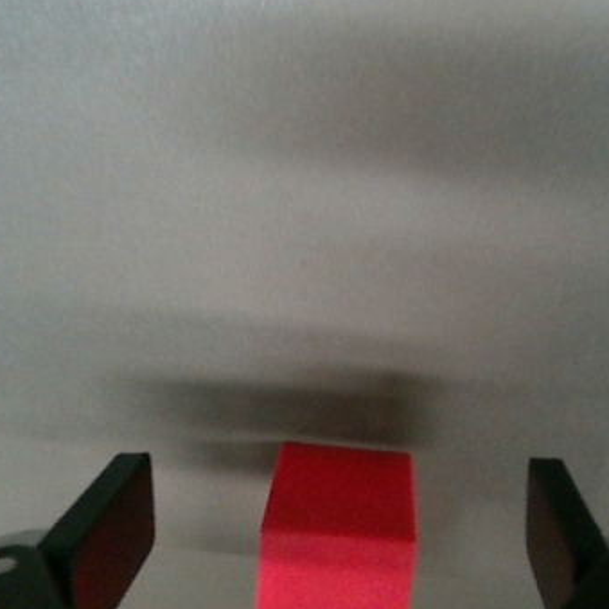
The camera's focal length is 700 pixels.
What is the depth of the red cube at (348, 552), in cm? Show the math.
Physical size: about 3.3 cm
Edges: (258, 545), (416, 558)
Apparent size = sqrt((416 - 258)^2 + (558 - 545)^2) = 159 px
Distance = focal length * physical size / apparent size = 700 * 3.3 / 159 = 14.5 cm
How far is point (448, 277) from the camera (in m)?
0.163
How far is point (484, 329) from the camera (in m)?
0.166
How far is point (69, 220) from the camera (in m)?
0.161
